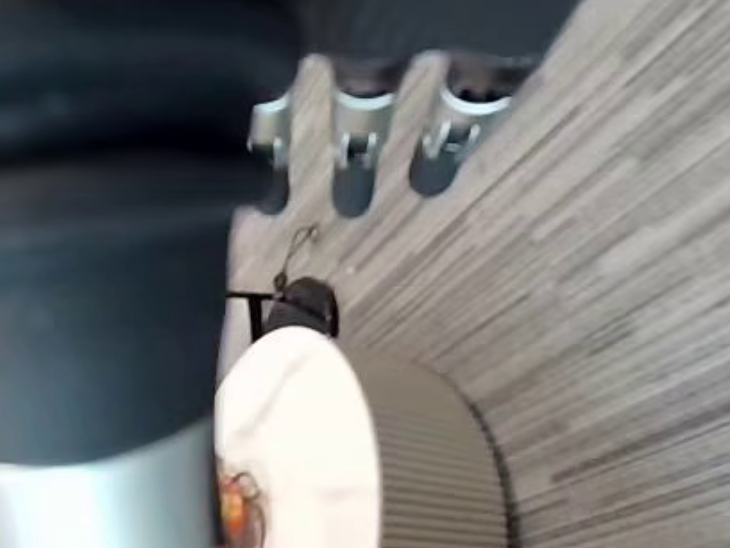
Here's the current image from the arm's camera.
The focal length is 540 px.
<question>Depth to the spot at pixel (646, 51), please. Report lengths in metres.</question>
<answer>~0.889 metres</answer>
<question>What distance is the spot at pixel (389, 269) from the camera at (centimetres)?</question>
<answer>~122.4 centimetres</answer>
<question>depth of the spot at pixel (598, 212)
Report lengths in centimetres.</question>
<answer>~86.2 centimetres</answer>
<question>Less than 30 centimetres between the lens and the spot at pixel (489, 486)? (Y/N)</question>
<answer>N</answer>
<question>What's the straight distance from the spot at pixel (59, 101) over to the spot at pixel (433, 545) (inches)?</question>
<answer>~28.8 inches</answer>
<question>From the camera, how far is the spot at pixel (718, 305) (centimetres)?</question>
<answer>~69.7 centimetres</answer>
